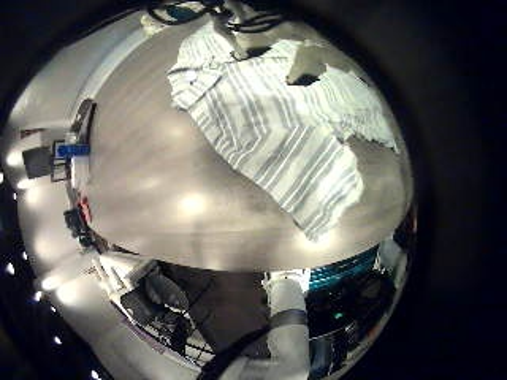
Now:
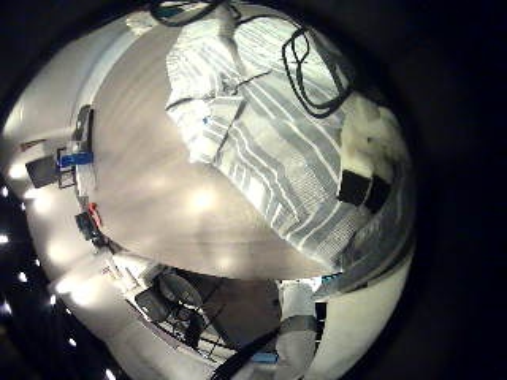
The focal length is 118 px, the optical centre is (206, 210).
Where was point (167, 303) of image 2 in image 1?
[152, 304]
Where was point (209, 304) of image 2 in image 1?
[196, 309]
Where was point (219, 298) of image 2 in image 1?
[206, 302]
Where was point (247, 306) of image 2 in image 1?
[235, 311]
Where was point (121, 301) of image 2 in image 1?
[106, 303]
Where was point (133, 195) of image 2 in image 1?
[127, 187]
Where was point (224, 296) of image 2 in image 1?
[211, 301]
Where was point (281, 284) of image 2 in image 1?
[268, 281]
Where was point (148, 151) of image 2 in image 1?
[146, 144]
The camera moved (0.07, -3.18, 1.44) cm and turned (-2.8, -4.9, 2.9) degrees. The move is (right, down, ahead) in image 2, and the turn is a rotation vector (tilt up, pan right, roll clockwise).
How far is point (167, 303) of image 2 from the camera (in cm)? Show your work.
In image 1: (152, 304)
Lens distortion: too large to triangulate
Estimated depth ≈ 108.3 cm
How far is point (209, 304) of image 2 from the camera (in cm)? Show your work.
In image 1: (196, 309)
Lens distortion: too large to triangulate
Estimated depth ≈ 176.2 cm
